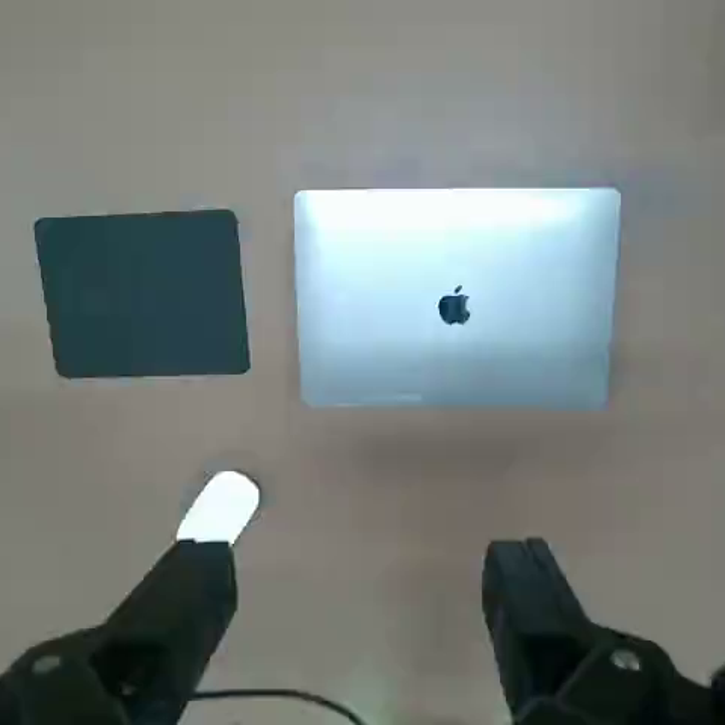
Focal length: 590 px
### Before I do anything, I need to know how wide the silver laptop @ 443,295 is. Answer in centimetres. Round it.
21 centimetres

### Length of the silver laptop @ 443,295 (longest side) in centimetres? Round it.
31 centimetres

